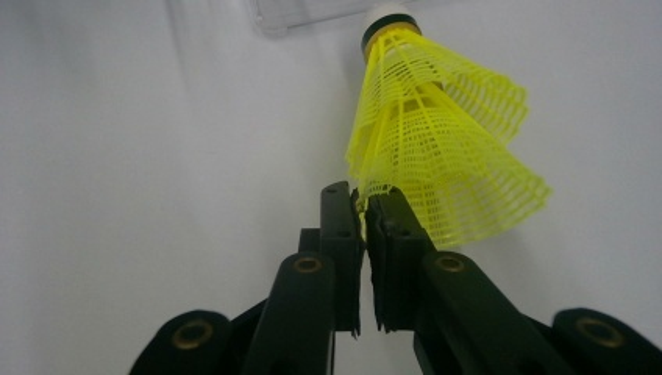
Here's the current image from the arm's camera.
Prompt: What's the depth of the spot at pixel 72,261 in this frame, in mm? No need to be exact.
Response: 136 mm

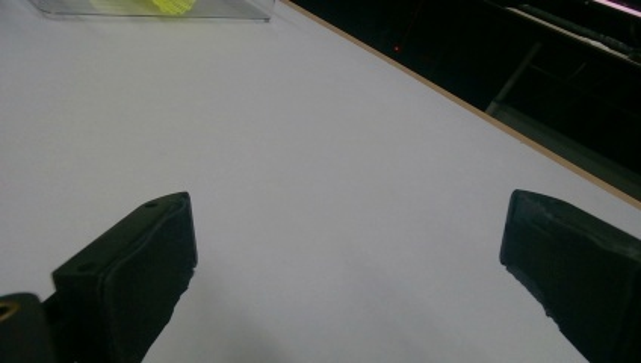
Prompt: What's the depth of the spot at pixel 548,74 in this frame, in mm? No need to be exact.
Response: 1381 mm

